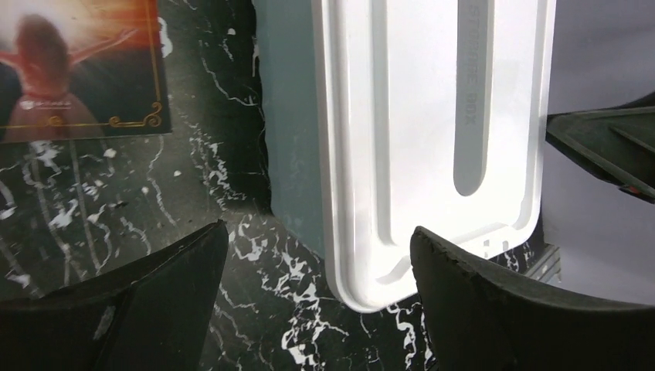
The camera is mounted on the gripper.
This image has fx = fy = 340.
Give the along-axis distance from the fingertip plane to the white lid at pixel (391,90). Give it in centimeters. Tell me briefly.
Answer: Around 7.0 cm to go.
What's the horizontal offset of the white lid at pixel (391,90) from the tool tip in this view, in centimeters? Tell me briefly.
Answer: 3.9 cm to the right, roughly.
